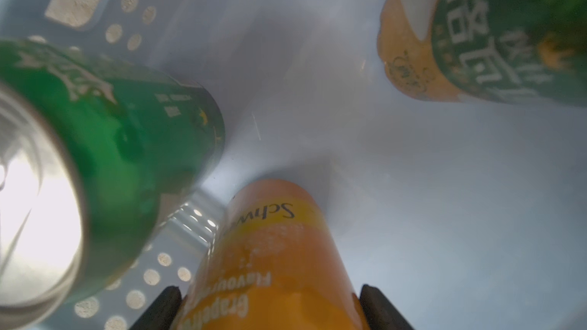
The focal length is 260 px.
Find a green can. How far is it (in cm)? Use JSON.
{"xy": [64, 142], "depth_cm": 5.1}
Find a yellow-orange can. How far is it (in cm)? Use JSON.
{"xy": [271, 307], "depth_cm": 6.2}
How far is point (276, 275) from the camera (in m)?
0.070
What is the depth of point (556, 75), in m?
0.057
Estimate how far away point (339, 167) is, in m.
0.161
